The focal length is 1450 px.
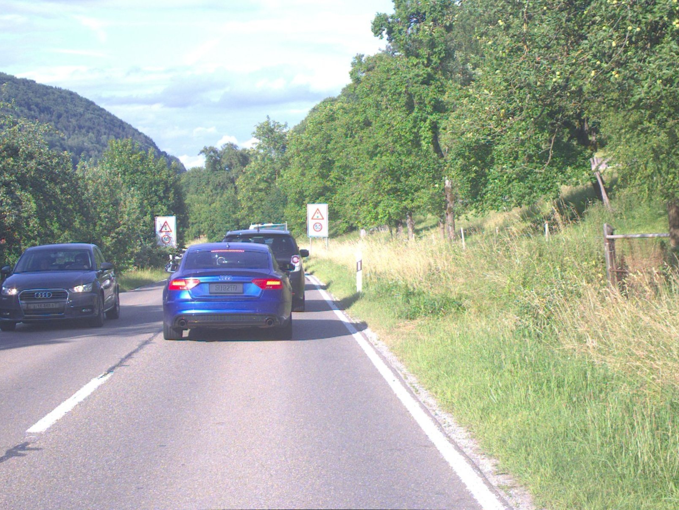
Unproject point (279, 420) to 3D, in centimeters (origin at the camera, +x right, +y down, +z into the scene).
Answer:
(-48, 132, 1164)

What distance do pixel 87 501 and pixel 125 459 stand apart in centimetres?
152

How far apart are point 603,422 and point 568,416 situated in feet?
3.17

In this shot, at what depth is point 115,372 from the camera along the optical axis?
1587 cm

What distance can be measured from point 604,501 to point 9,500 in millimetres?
3318

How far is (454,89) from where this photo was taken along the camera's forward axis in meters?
49.4

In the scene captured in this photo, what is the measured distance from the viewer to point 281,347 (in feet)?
62.7

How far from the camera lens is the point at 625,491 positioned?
7898mm

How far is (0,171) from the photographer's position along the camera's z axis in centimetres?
4466

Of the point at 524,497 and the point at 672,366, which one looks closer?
the point at 524,497

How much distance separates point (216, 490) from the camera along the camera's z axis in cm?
856

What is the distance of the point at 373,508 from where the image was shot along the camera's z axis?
803 centimetres

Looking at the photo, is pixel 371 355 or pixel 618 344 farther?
pixel 371 355

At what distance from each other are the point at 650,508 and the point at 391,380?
7.74 metres

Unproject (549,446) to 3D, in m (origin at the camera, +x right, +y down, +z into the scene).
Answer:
(1.37, 1.24, 9.52)

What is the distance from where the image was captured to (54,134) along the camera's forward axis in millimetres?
45275

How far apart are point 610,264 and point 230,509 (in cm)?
1579

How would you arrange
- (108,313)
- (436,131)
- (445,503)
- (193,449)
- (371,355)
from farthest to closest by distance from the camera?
(436,131) → (108,313) → (371,355) → (193,449) → (445,503)

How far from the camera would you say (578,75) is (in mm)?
14054

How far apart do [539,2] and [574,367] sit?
11.5 ft

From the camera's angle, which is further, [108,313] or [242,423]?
[108,313]

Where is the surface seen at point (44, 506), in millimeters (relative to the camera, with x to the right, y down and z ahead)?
(-1641, 1389, 8071)

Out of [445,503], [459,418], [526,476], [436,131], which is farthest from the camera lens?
[436,131]
